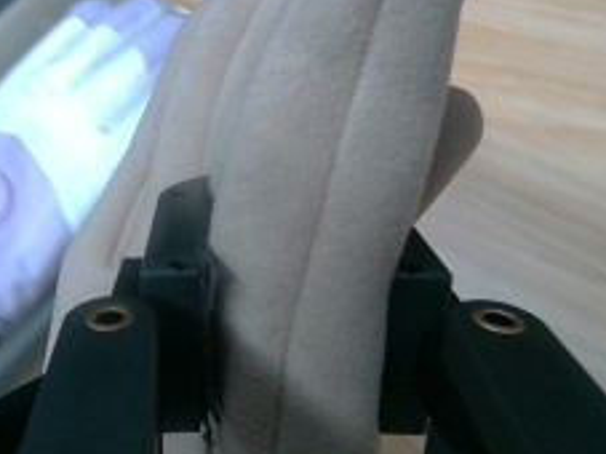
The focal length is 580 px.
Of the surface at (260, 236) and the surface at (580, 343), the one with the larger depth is the surface at (580, 343).
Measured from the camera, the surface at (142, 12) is 282 mm away.
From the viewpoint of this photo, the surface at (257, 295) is 80 mm away.
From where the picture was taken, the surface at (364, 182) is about 77 mm away.
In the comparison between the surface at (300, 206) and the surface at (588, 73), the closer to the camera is the surface at (300, 206).
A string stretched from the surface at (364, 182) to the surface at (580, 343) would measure 188 mm.
